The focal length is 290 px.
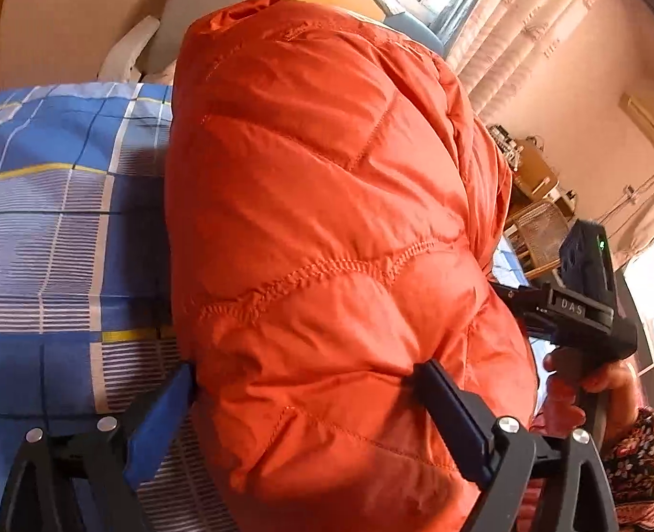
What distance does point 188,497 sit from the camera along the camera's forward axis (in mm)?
105

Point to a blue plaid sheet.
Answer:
(20, 251)

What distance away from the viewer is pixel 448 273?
0.12 metres

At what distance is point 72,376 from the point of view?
106mm

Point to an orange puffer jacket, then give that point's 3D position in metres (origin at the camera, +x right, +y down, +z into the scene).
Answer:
(330,203), at (0.001, -0.021, 0.097)

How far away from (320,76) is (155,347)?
16.3cm

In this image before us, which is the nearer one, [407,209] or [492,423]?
[492,423]

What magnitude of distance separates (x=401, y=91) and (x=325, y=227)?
8.6 centimetres

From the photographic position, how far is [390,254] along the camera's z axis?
0.10 meters

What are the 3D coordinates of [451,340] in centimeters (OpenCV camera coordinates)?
(5.1, 3.0, 11.0)

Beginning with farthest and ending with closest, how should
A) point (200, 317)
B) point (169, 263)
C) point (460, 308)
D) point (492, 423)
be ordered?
point (169, 263), point (460, 308), point (200, 317), point (492, 423)

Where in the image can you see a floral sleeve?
[641,466]

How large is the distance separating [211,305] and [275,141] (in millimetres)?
62

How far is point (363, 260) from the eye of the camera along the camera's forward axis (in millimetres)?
100

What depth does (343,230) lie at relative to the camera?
0.319 feet

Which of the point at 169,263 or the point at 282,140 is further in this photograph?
the point at 169,263

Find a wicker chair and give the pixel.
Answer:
(540,232)

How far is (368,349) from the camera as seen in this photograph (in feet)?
0.30

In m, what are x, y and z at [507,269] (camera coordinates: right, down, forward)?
(0.371, 0.001, 0.524)

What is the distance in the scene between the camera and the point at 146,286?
0.532ft

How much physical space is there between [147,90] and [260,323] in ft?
1.28
